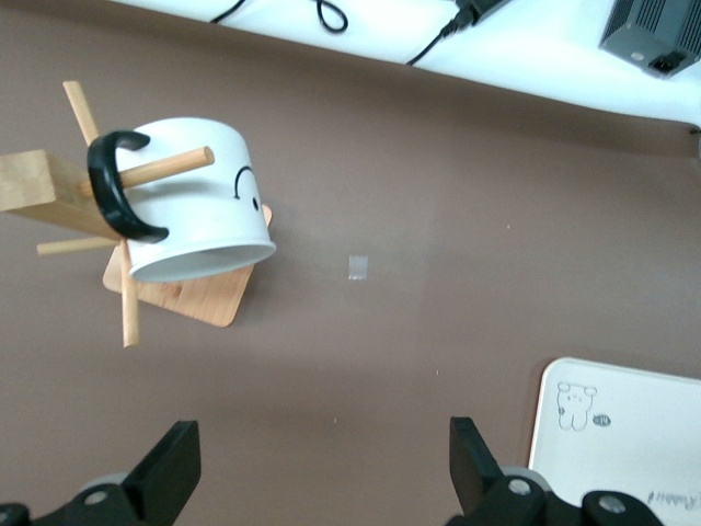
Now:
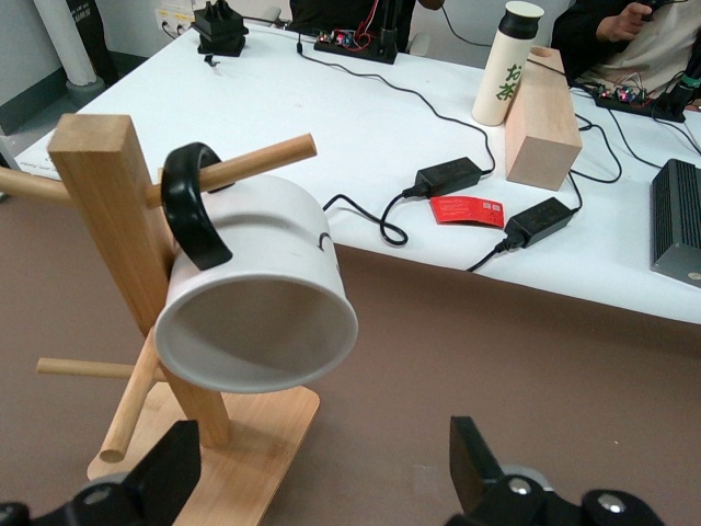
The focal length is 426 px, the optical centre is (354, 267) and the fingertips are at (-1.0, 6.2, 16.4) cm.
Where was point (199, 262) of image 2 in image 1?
[144, 241]
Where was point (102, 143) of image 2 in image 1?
[37, 193]
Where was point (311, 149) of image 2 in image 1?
[209, 161]
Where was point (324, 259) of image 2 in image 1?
[240, 204]
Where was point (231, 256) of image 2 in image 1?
[168, 233]
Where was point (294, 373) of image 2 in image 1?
[238, 258]
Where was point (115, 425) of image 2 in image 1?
[126, 328]
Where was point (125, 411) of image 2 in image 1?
[128, 316]
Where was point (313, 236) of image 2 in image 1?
[229, 187]
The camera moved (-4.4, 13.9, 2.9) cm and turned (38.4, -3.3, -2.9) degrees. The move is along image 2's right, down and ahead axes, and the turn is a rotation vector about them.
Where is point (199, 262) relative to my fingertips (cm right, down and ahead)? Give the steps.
Same point in image 1: (144, 241)
Lens distortion: small
With the camera's turn undone = (144, 241) rotated by (-38.4, 3.3, 2.9) degrees = (129, 546)
Parallax in y = 546 - 262 = 284 px
Pixels from centre = 546 - 267 = 279 px
Depth = (focal length · move down - pixels from centre · move ahead) / parallax = (426 · 13.9 - 279 · 2.9) / 284 = (5921.4 - 809.1) / 284 = 5112.3 / 284 = 18.0 cm
Right of the camera = (x - centre x) · depth / focal length = (199 - 354) · 18.0 / 426 = -6.5 cm
Down from the camera = (y - centre y) · depth / focal length = (262 - 267) · 18.0 / 426 = -0.2 cm
Offset = (right, down, depth) - fingertips = (-6.5, -0.2, 18.0) - (-1.0, 6.2, 16.4) = (-5.5, -6.4, 1.6) cm
If I closed now, would that point be between the fingertips? no
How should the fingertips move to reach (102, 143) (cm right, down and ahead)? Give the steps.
Same point in image 1: (37, 193)
Lens distortion: small
With the camera's turn undone = (37, 193) rotated by (-38.4, 3.3, 2.9) degrees = (40, 477)
Parallax in y = 477 - 143 = 334 px
Pixels from centre = 477 - 267 = 210 px
Depth = (focal length · move down - pixels from centre · move ahead) / parallax = (426 · 13.9 - 210 · 2.9) / 334 = (5921.4 - 609) / 334 = 5312.4 / 334 = 15.9 cm
Right of the camera = (x - centre x) · depth / focal length = (102 - 354) · 15.9 / 426 = -9.4 cm
Down from the camera = (y - centre y) · depth / focal length = (143 - 267) · 15.9 / 426 = -4.6 cm
Offset = (right, down, depth) - fingertips = (-9.4, -4.6, 15.9) - (-1.0, 6.2, 16.4) = (-8.4, -10.8, -0.5) cm
If I closed now, would that point be between the fingertips? no
